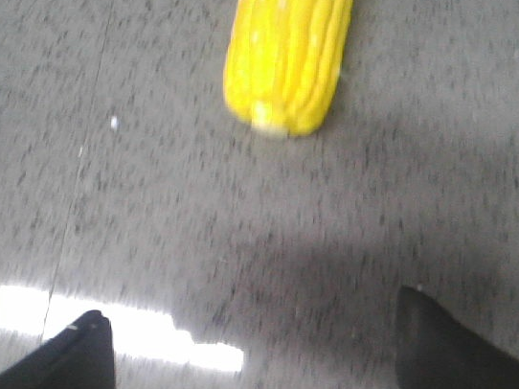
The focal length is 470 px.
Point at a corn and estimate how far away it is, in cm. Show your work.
Location: (284, 53)
Opposite edges: (229, 47), (339, 68)
Size in the image = √((339 - 229)² + (68 - 47)²) = 112 px
Actual size ≈ 5.0 cm
Distance = focal length · actual size / size in the image = 470 · 5.0 / 112 = 21.0 cm
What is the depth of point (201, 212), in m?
0.24
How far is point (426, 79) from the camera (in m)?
0.24
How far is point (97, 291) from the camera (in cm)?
23.5
